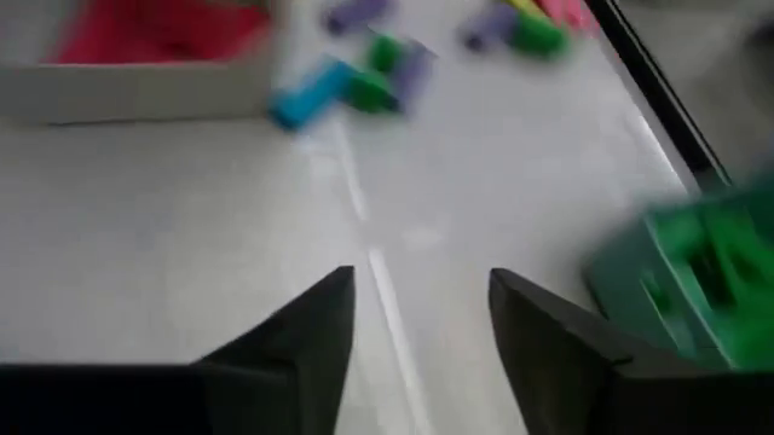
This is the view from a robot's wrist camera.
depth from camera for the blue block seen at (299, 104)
29.8 centimetres
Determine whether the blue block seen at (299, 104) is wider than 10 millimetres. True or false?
true
